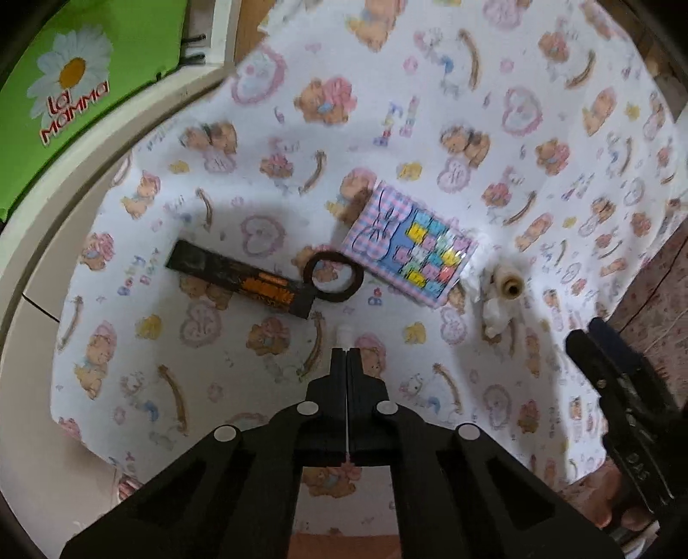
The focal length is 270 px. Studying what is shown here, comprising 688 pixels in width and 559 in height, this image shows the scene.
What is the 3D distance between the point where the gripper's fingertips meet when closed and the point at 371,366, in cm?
2.9

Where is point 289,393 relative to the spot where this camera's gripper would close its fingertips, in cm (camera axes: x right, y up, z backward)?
(-2.8, -2.2, -0.1)

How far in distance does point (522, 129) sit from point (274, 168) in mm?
174

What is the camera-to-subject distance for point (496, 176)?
0.523 feet

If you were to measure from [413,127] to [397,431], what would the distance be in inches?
6.41

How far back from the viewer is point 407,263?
0.509 ft

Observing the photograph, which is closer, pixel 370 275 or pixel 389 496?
pixel 389 496

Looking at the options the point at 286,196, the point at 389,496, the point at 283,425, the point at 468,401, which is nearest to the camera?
the point at 283,425

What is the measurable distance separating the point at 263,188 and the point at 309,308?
0.310 feet

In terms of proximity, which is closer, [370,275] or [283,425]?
[283,425]

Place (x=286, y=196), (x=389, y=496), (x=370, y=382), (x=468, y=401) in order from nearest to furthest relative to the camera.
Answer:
(x=370, y=382) < (x=389, y=496) < (x=468, y=401) < (x=286, y=196)

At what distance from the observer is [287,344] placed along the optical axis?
14.4cm

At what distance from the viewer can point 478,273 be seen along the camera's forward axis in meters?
0.193

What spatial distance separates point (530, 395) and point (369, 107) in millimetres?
247

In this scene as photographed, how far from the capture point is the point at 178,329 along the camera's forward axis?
5.06 inches

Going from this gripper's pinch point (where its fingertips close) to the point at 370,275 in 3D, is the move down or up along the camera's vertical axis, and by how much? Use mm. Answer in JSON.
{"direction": "up", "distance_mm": 42}

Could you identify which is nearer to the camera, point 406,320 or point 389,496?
point 389,496

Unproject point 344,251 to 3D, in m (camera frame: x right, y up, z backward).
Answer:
(0.001, 0.022, -0.161)

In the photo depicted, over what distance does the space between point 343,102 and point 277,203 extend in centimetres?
8.8

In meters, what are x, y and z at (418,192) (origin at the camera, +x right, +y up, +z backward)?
(0.056, 0.069, -0.180)

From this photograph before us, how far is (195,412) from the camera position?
0.366ft

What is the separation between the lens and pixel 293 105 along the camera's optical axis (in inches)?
4.58

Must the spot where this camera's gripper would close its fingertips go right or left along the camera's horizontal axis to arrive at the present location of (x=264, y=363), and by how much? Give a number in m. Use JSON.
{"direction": "left", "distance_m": 0.042}

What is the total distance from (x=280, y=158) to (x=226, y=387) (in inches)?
5.51

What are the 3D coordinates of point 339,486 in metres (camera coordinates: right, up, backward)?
(-0.002, -0.107, -0.112)

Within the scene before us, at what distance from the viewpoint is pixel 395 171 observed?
169 millimetres

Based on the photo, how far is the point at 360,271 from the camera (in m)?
0.175
